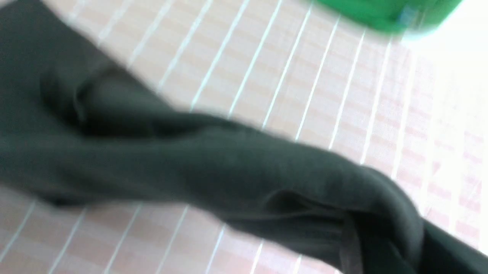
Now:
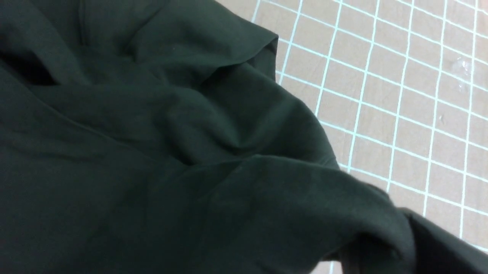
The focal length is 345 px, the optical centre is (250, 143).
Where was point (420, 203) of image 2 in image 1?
out of view
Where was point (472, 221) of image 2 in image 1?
out of view
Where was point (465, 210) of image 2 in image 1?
out of view
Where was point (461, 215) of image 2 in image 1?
out of view
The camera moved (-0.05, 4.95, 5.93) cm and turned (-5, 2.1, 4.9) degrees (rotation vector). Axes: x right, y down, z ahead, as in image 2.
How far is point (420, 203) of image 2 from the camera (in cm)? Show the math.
Same point in image 1: out of view, so can't triangulate
Depth ~ 39.3 cm
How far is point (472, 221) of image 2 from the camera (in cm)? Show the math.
Same point in image 1: out of view, so can't triangulate
Depth ~ 40.5 cm
